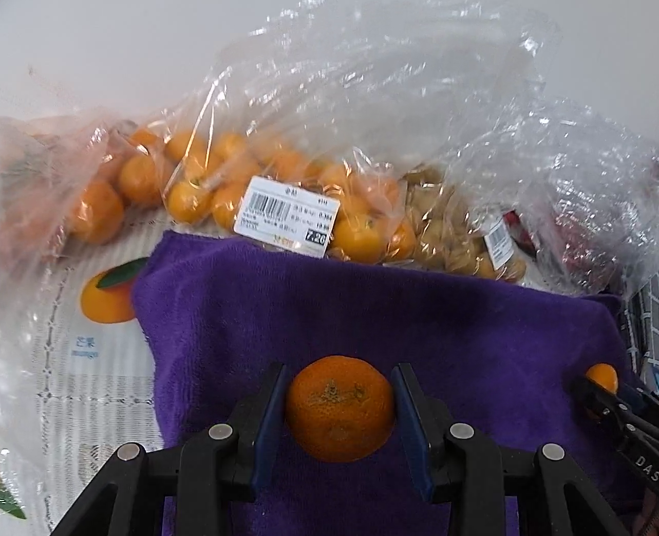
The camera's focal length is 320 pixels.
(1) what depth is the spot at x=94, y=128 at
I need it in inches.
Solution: 5.9 inches.
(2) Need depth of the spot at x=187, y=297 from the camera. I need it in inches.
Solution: 5.0 inches.
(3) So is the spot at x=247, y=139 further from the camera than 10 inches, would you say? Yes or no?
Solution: No.
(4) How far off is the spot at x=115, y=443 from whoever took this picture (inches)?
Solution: 4.1 inches.
